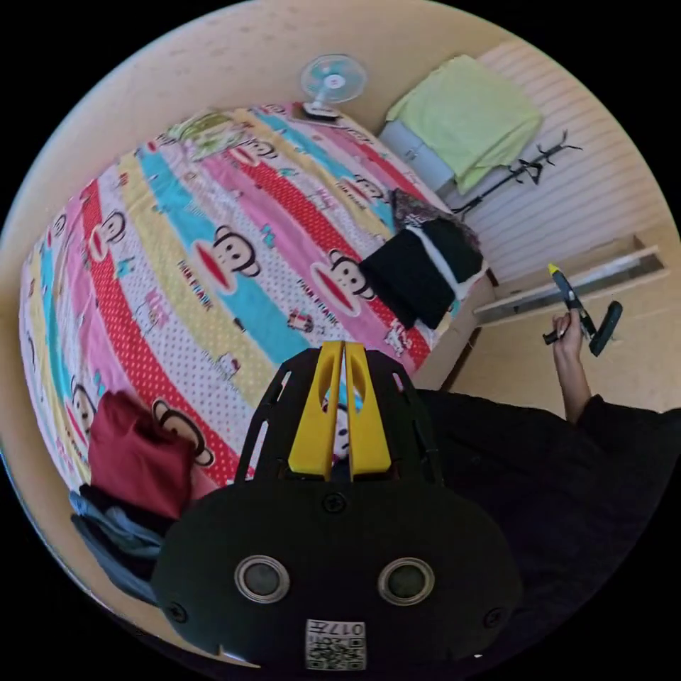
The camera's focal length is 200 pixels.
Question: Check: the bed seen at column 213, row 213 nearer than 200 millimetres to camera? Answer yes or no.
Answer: no

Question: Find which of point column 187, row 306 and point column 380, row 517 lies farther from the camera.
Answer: point column 187, row 306

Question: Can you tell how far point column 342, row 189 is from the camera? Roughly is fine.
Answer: about 656 millimetres

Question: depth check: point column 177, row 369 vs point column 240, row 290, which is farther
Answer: point column 240, row 290

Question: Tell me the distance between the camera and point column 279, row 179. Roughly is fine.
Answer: about 561 millimetres

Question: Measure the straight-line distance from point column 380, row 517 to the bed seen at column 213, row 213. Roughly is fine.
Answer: about 760 millimetres

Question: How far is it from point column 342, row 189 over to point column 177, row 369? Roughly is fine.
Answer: about 841 millimetres

